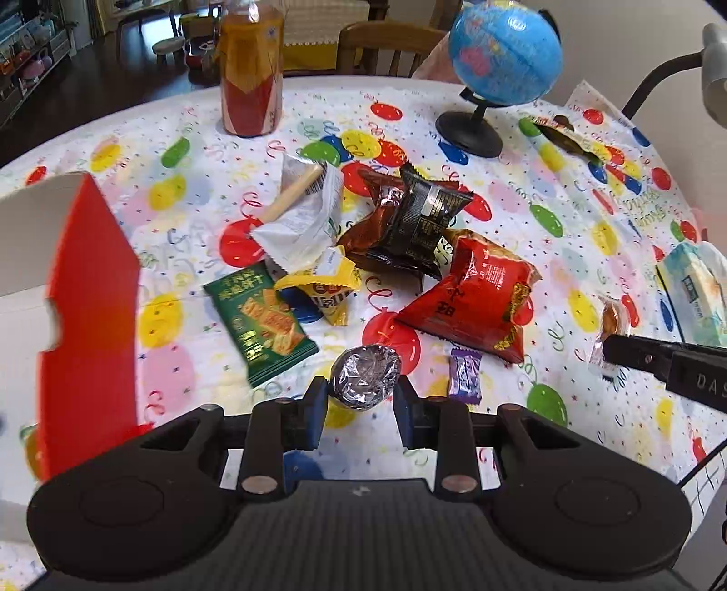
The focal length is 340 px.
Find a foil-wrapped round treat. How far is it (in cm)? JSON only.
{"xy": [366, 375], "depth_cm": 14.2}
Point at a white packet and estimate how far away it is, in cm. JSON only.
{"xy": [305, 214], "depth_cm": 25.9}
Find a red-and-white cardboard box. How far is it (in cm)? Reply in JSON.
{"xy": [87, 296], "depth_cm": 15.0}
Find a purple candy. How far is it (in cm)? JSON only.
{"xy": [465, 375], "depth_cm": 23.8}
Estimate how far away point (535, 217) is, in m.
0.348
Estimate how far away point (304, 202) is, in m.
0.274
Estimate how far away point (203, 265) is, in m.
0.255
